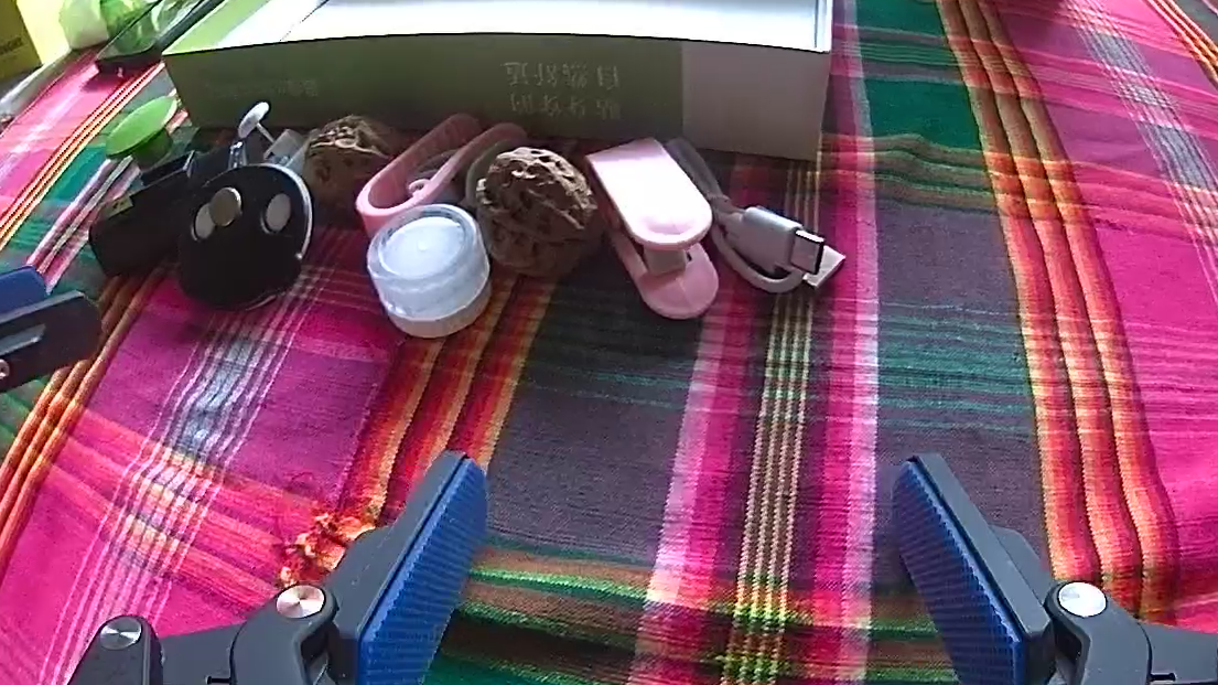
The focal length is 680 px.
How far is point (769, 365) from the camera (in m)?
0.144
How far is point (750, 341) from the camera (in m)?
0.148
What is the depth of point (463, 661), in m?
0.102
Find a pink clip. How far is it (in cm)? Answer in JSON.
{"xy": [660, 212], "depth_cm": 14.1}
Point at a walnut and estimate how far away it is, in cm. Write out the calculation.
Position in the image: (537, 212)
Edge pixels: (518, 148), (556, 277)
Span in pixels = √((556 − 518)² + (277 − 148)²) = 134 px
Real span ≈ 3.1 cm
Depth = focal length × real span / span in pixels = 680 × 3.1 / 134 = 15.7 cm
